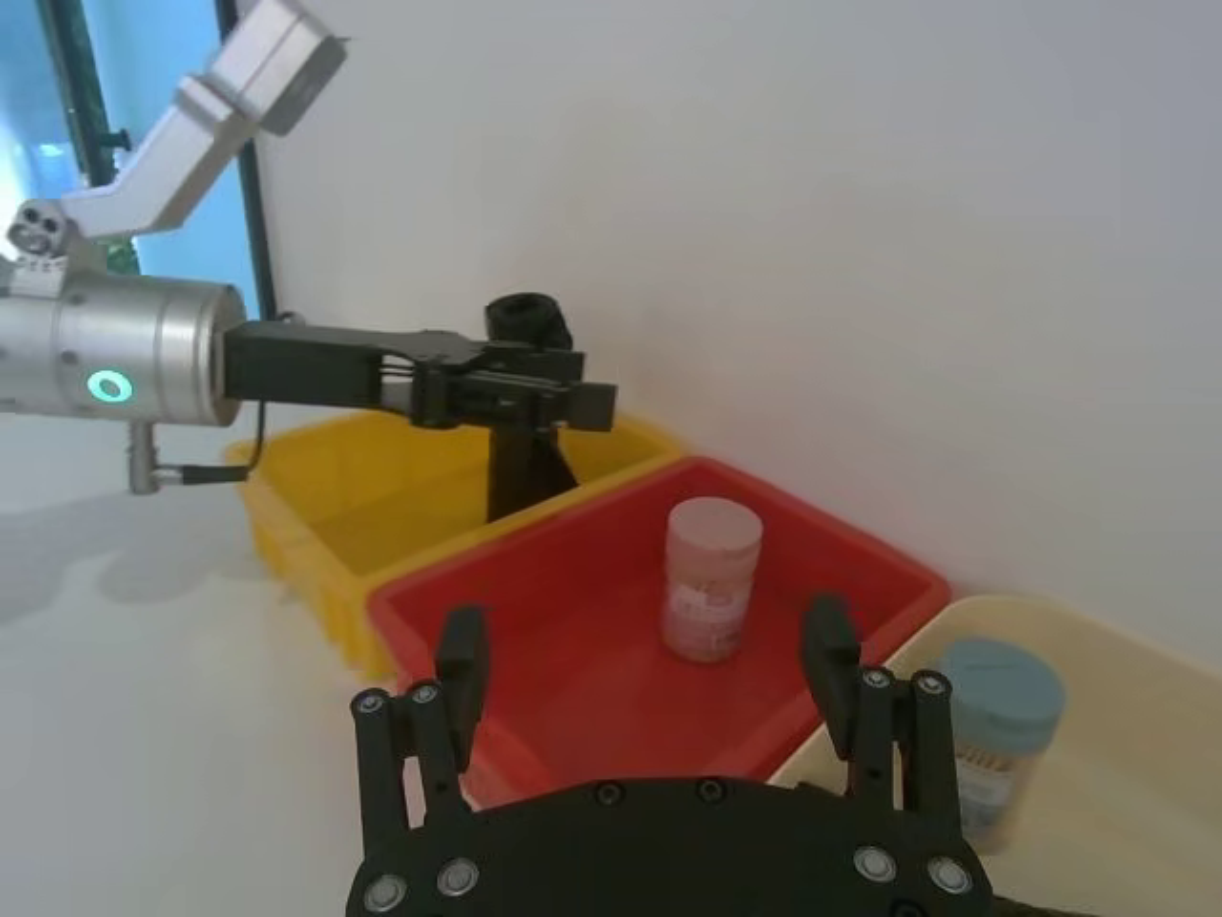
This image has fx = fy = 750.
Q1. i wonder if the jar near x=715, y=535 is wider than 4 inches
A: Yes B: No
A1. B: No

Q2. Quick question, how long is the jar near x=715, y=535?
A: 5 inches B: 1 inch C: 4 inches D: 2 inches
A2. C: 4 inches

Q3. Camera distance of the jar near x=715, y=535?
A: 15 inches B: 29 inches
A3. A: 15 inches

